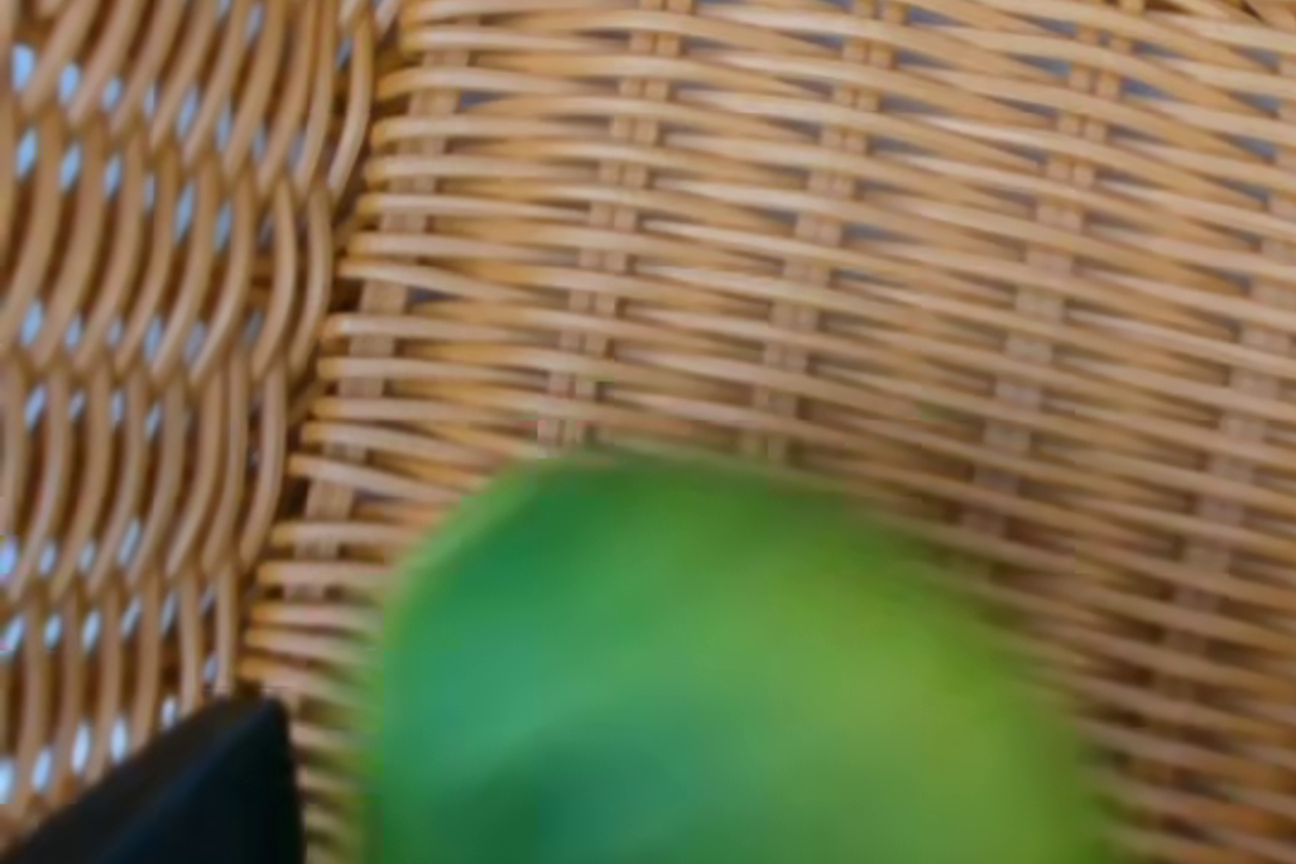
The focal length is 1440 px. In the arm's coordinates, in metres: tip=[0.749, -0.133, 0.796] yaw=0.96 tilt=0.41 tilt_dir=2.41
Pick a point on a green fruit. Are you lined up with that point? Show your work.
Green fruit: pixel (723, 728)
Where the gripper would land: (822, 764)
Offset right in the picture ≈ -0.008 m
Offset up in the picture ≈ 0.006 m
Picture right, in the arm's axes = (cos(yaw), sin(yaw)) = (cos(0.96), sin(0.96)) = (0.574, 0.819)
Picture up, in the arm's axes = (-sin(yaw), cos(yaw)) = (-0.819, 0.574)
Move = offset right × picture right + offset up × picture up = -0.008 × (0.574, 0.819) + 0.006 × (-0.819, 0.574) = (-0.010, -0.003) m
Target = tip + move = (0.749, -0.133) + (-0.010, -0.003) = (0.739, -0.136) m
Distance to move = √((-0.010)² + (-0.003)²) = 0.010 m
Lined up (within 0.02 m)? 0.010 < 0.02, so yes
